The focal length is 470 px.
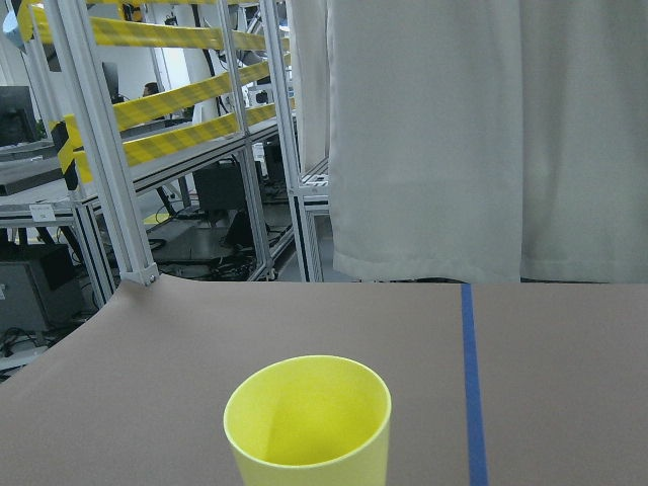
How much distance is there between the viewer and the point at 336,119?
1.06m

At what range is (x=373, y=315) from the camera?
468 mm

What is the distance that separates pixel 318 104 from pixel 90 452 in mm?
1106

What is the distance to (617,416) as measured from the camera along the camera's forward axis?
30.5cm

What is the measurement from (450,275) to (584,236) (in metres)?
0.29

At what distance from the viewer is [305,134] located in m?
1.29

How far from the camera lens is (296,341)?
440mm

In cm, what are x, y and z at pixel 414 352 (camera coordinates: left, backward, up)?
(-7.7, -40.0, -9.2)

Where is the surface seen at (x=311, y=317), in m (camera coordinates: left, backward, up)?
(0.013, -0.478, -0.074)

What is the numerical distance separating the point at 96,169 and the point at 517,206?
79.3cm

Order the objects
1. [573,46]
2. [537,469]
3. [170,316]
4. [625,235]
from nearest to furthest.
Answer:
[537,469]
[170,316]
[573,46]
[625,235]

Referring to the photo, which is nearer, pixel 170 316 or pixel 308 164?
pixel 170 316

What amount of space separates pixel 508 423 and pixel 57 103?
1.35 m

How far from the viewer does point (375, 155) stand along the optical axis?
1065 millimetres

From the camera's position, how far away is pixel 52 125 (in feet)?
4.16

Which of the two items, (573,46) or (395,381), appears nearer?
(395,381)

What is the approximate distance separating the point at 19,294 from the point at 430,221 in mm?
1643

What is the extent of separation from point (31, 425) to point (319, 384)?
0.27 meters

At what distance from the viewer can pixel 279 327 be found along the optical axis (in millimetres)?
467

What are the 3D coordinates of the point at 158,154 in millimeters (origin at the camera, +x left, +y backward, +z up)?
(608, -1726, 333)

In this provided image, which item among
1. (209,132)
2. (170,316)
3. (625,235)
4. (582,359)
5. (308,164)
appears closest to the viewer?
(582,359)

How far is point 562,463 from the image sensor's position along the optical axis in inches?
10.87

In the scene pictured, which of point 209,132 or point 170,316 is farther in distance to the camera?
point 209,132
